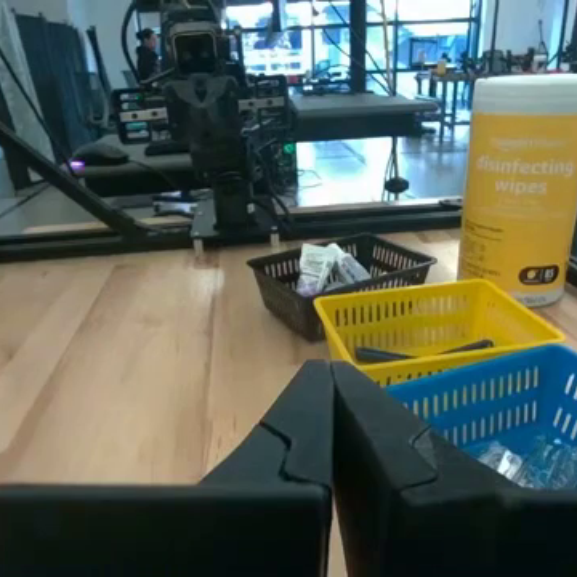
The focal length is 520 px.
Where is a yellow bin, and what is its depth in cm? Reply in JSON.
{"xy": [420, 321], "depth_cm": 44.2}
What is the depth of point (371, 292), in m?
0.431
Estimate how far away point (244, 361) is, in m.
0.450
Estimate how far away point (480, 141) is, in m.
0.487
